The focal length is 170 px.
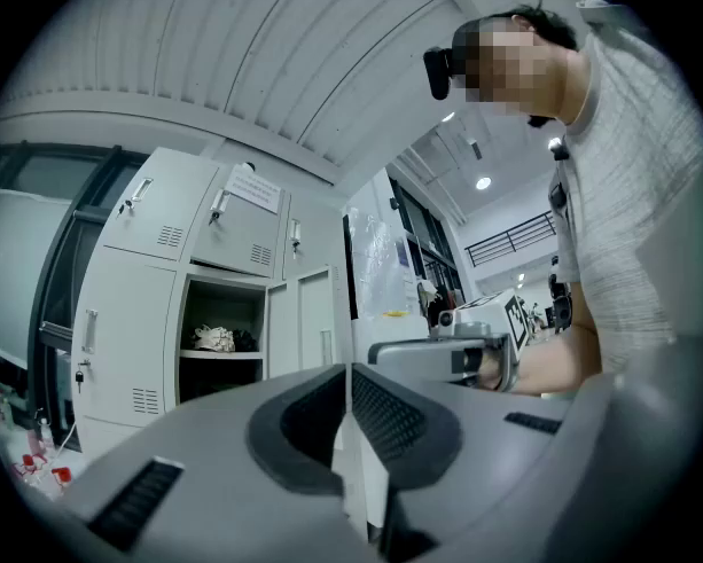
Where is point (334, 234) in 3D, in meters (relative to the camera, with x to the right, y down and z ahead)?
(-0.080, -0.221, 0.790)

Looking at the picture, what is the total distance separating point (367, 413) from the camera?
87mm

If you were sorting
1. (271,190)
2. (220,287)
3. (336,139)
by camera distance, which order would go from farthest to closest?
(336,139)
(271,190)
(220,287)

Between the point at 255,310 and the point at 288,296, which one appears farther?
the point at 255,310

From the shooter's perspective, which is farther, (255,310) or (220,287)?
(255,310)

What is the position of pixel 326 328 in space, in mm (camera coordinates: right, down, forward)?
(-56, 106, 378)

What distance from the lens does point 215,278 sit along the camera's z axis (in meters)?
0.409

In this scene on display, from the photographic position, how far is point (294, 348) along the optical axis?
15.75 inches

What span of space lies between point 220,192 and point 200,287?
0.319 meters

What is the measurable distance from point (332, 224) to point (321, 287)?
48.7 cm

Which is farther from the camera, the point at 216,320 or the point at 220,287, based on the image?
the point at 216,320

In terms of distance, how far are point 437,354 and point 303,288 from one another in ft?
1.255

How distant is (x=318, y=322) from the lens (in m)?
0.393

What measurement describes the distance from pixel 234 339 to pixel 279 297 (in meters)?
0.217

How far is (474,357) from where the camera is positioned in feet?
0.385

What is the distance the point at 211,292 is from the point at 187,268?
0.692ft

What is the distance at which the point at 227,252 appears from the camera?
427 millimetres

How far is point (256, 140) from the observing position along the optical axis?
940 millimetres

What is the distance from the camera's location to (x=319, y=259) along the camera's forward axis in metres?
0.678

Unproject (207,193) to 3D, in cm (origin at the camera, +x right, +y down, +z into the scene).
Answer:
(-46.0, -28.5, 41.8)

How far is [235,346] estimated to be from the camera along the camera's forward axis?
18.50 inches

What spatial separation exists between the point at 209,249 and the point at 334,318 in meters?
0.389

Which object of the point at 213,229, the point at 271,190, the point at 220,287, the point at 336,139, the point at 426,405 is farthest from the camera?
the point at 336,139
